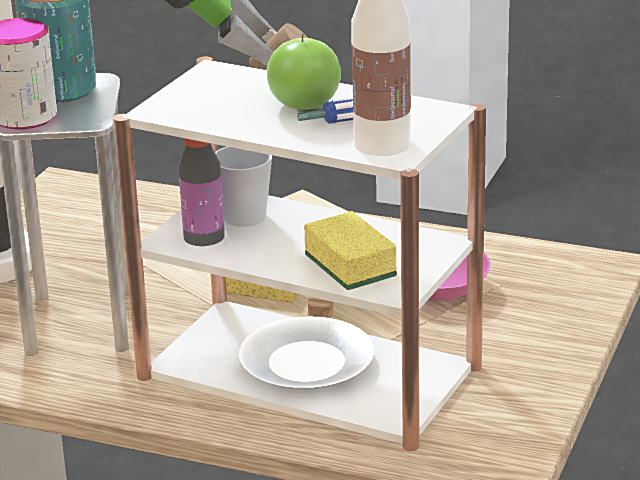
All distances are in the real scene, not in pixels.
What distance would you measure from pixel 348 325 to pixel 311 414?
16.8 cm

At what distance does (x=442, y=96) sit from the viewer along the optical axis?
3.902 meters

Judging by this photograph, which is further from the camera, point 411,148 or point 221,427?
point 221,427

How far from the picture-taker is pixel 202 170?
2001mm

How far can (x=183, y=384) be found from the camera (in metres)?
2.104

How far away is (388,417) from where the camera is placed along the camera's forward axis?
2017mm

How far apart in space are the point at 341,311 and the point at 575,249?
1.136 feet

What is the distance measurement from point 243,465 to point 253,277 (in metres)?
0.210

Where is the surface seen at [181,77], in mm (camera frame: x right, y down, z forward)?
(-160, -187, 2064)

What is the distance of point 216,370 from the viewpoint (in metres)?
2.115

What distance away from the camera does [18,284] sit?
2132 millimetres

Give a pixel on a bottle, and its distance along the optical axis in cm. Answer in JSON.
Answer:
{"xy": [201, 194], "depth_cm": 201.3}

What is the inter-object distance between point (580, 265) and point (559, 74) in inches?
96.13

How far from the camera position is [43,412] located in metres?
2.070

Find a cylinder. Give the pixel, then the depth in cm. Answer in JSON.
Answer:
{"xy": [320, 308], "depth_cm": 222.1}

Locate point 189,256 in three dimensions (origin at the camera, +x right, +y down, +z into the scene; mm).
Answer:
(-147, 19, 2024)

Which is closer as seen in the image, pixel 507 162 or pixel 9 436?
pixel 9 436

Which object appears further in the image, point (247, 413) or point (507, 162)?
point (507, 162)

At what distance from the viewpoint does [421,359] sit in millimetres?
2123
